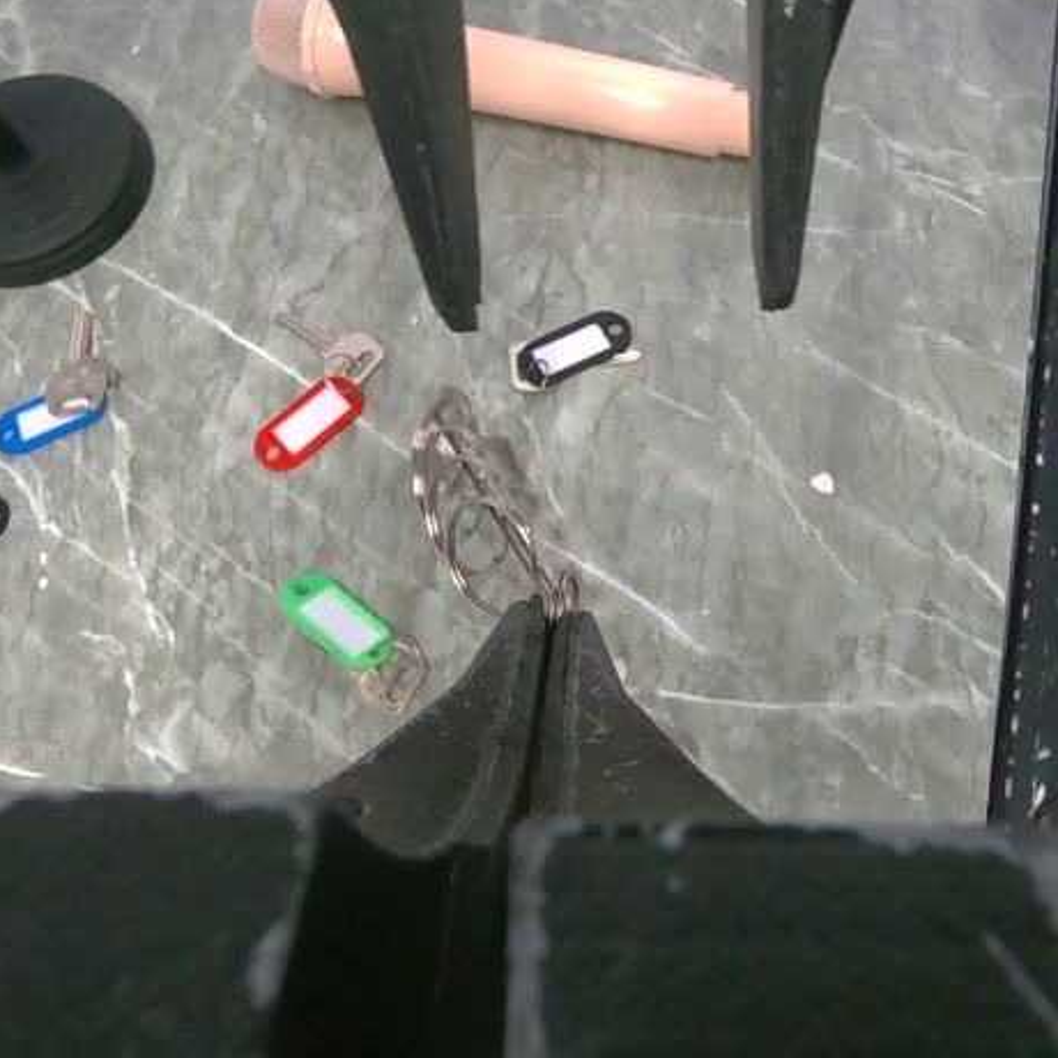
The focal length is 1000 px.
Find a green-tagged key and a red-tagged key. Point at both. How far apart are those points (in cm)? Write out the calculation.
Green-tagged key: pixel (332, 619), depth: about 36.7 cm
Red-tagged key: pixel (297, 431), depth: about 40.1 cm
Offset across the image: about 7.6 cm
Depth offset = 40.1 - 36.7 = 3.4 cm
Total distance = sqrt(offset across the image^2 + depth offset^2) = sqrt(7.6^2 + 3.4^2) = 8.3 cm
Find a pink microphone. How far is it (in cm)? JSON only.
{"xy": [541, 81], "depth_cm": 42.9}
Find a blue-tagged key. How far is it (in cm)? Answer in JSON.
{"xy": [28, 426], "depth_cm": 40.8}
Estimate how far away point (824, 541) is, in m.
0.376
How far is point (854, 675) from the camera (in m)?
0.358
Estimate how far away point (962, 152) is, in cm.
43.8
